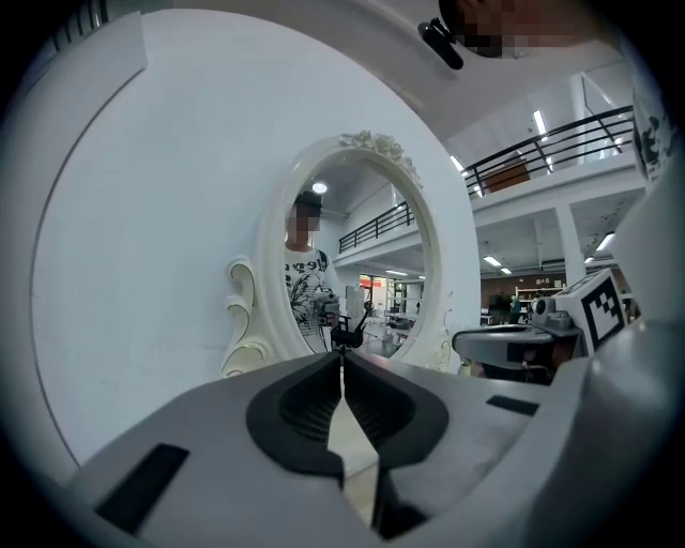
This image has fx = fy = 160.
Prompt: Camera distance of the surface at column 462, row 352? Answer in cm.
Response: Approx. 14.1 centimetres

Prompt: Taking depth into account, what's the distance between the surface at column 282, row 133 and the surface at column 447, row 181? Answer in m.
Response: Approx. 0.855 metres

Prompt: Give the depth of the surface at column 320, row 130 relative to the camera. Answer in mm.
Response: Approx. 353 millimetres

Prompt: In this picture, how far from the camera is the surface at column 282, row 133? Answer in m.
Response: Approx. 0.307 metres

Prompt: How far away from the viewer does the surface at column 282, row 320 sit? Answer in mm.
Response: Approx. 250 millimetres

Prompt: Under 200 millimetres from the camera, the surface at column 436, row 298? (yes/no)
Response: No

